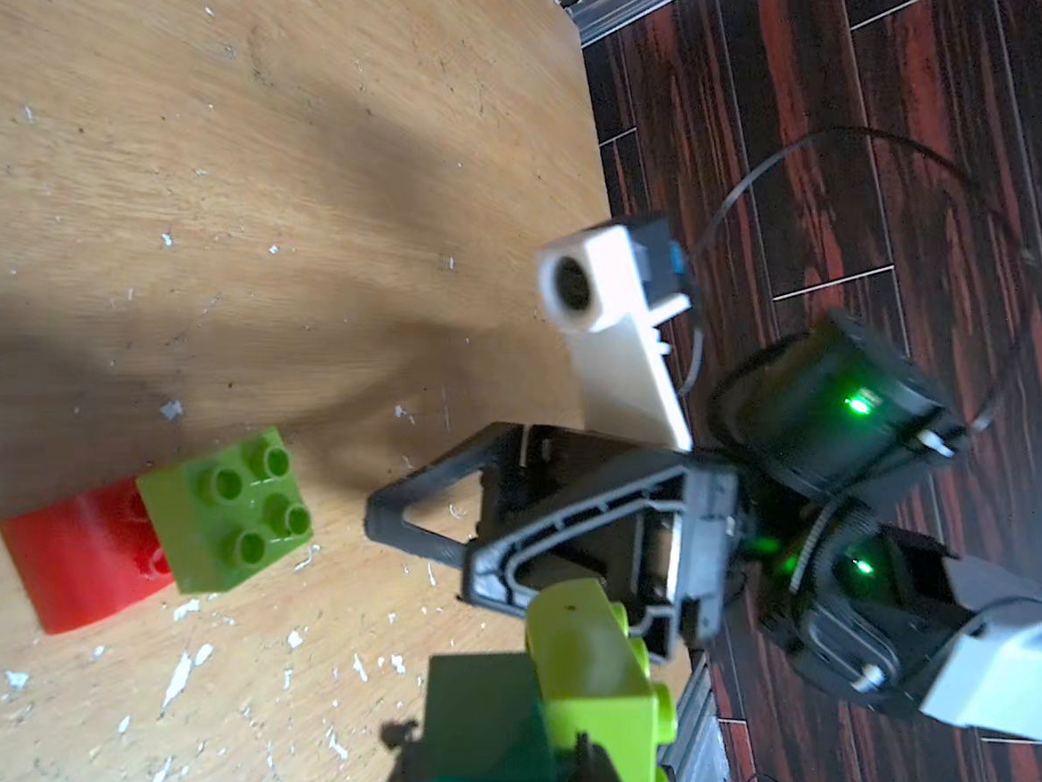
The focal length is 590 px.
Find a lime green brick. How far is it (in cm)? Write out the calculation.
Location: (226, 511)
Endpoints: (208, 456), (252, 574)
Size in pixels = √((252 - 208)² + (574 - 456)²) = 126 px
True size ≈ 3.0 cm
Distance = focal length × true size / size in pixels = 590 × 3.0 / 126 = 14.0 cm
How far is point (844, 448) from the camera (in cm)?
23.7
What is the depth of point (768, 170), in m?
0.639
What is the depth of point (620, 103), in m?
0.711
